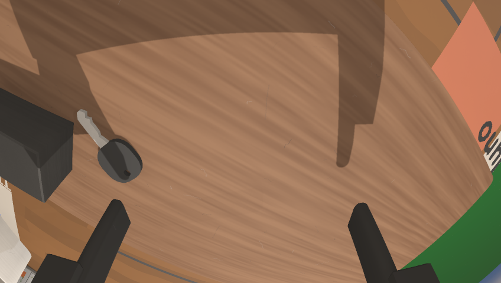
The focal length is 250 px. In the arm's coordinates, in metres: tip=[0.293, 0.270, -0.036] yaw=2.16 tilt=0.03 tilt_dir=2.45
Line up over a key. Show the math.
Key: at (113, 152)
Where the gripper would land: (237, 184)
Error right in the picture ~ -0.063 m
Error up in the picture ~ 0.021 m
Picture right, in the arm's axes = (cos(yaw), sin(yaw)) = (cos(2.16), sin(2.16)) = (-0.556, 0.831)
Picture up, in the arm's axes = (-sin(yaw), cos(yaw)) = (-0.831, -0.556)
Move = error right * picture right + error up * picture up = -0.063 * (-0.556, 0.831) + 0.021 * (-0.831, -0.556) = (0.018, -0.064) m
New position = tip + move = (0.293, 0.270) + (0.018, -0.064) = (0.311, 0.206) m
Length of the move = sqrt(0.018**2 + (-0.064)**2) = 0.066 m
Already lined up (within 0.02 m)? 0.066 >= 0.02, so no
